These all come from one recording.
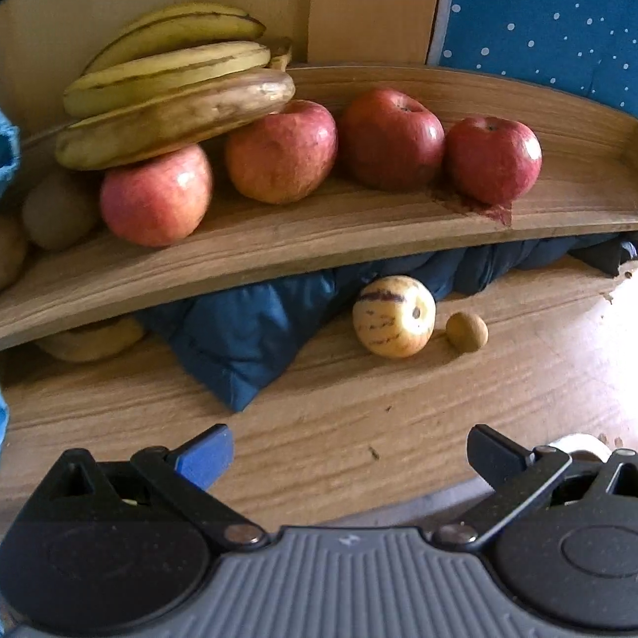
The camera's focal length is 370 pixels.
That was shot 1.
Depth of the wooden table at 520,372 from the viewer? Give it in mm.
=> ~231 mm
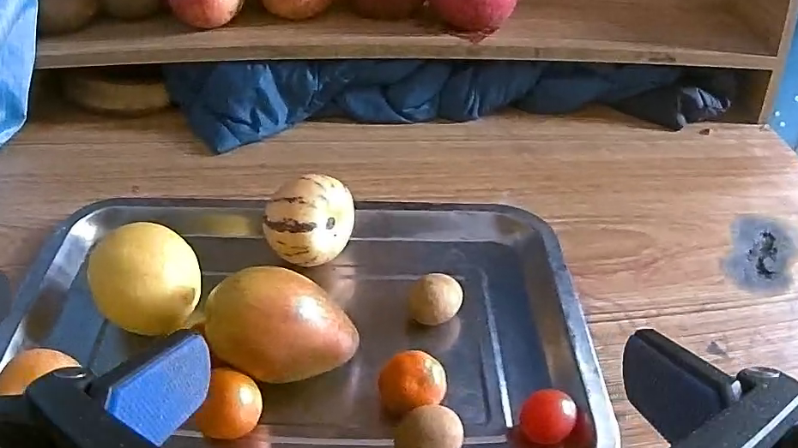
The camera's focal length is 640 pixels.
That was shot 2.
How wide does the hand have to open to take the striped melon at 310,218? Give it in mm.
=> ~52 mm
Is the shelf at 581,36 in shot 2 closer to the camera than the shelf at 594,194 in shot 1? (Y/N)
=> N
